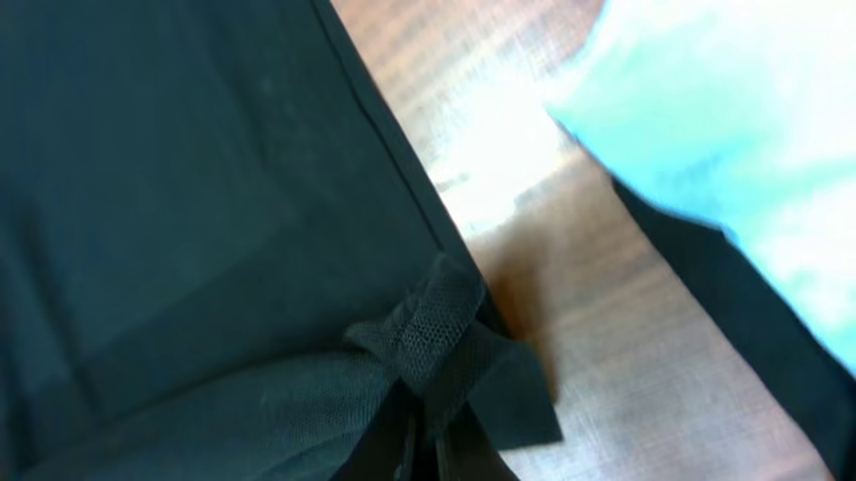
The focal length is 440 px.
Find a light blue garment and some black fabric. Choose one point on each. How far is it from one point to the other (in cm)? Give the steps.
Light blue garment: at (705, 102), depth ≈ 14.0 cm
Black fabric: at (809, 382), depth ≈ 14.8 cm
Difference in the image plane ≈ 10.3 cm
Depth difference = 14.8 - 14.0 = 0.8 cm
Straight-line distance = √(difference in the image plane² + depth difference²) = √(10.3² + 0.8²) = 10.3 cm
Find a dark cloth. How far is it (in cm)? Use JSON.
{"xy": [228, 226], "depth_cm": 20.8}
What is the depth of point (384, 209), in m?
0.185
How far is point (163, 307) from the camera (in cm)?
22.7
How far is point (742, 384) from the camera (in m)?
0.156
